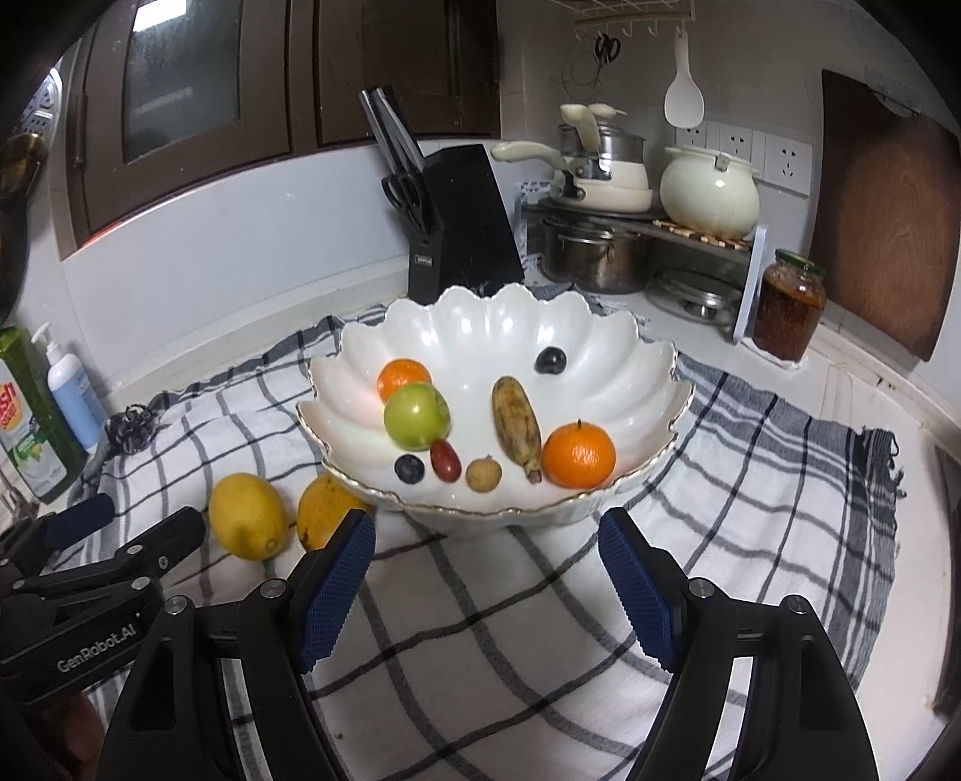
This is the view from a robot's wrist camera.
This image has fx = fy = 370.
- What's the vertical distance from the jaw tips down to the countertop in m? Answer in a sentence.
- The tips are 0.091 m up.
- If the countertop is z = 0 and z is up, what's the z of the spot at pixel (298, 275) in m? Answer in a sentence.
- Its height is 0.076 m.
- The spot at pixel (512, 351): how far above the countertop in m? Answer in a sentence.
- Its height is 0.018 m.
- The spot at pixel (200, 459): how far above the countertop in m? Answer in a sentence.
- Its height is 0.000 m.
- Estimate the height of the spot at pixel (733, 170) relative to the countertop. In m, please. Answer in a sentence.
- It's 0.239 m up.
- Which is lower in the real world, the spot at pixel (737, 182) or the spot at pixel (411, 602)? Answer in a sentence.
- It's the spot at pixel (411, 602).
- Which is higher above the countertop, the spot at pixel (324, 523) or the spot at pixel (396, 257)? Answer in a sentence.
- The spot at pixel (396, 257) is higher.
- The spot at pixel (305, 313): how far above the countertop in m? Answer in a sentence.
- It's 0.022 m up.
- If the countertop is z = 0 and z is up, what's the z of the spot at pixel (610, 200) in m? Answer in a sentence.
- It's 0.152 m up.
